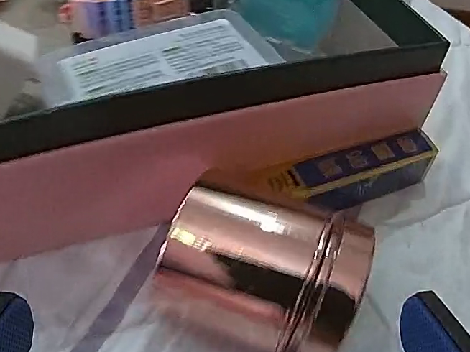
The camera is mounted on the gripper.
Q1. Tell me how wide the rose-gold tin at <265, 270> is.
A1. It's about 5.1 centimeters across.

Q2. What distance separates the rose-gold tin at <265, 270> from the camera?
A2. The camera is 10.3 centimeters from the rose-gold tin at <265, 270>.

